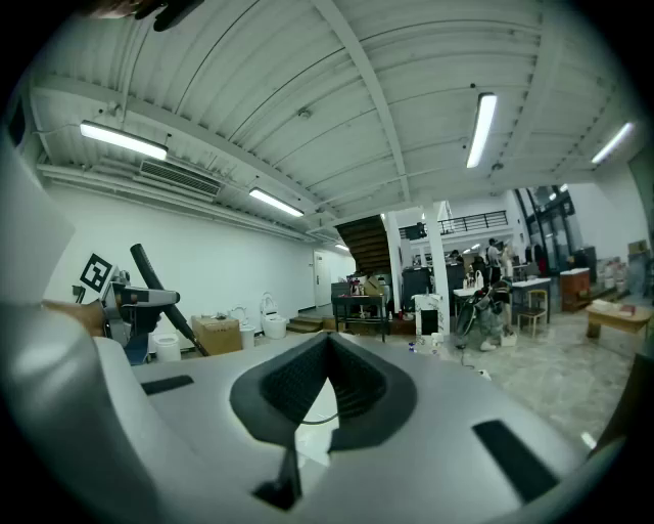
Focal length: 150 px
Is pixel 300,182 more remote from the camera than pixel 221,340? Return a boolean.
True
Say whether pixel 297,194 sits closer to the lens than pixel 294,118 does. Return a boolean.
False
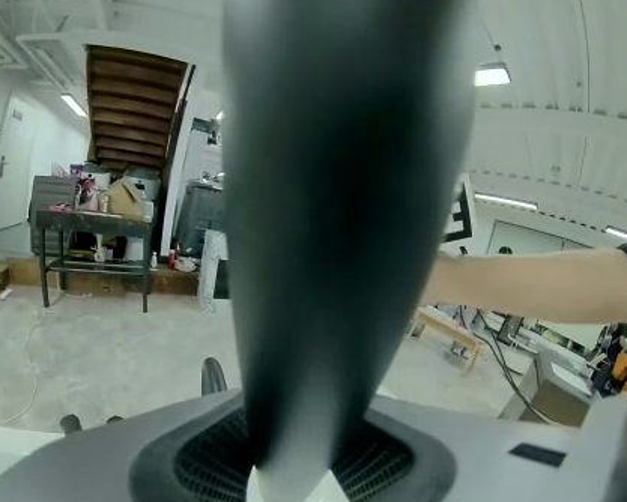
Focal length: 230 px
Is pixel 212,221 more remote from the camera than pixel 221,268? Return a boolean.
True
Say whether pixel 200,337 sits closer to the lens than pixel 161,271 does. Return a boolean.
True
